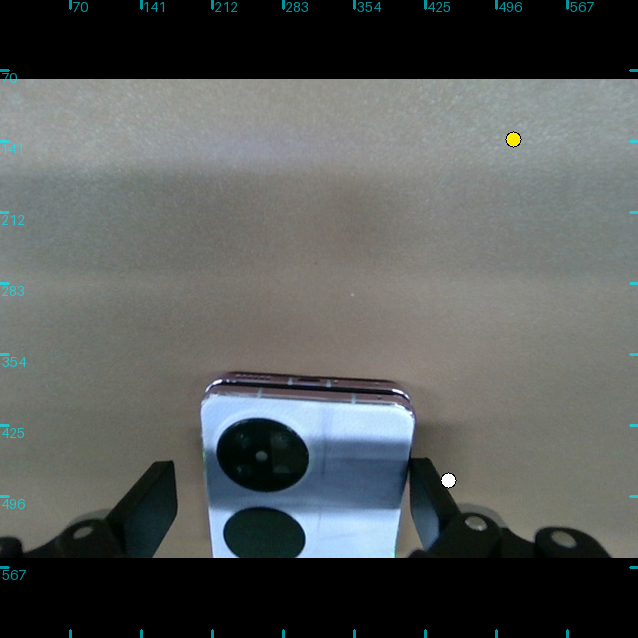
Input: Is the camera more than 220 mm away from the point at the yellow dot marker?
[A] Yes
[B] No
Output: [B]
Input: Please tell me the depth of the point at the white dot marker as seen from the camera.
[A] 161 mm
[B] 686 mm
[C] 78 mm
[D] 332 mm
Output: [A]
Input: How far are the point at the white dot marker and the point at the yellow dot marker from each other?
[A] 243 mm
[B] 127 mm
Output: [B]
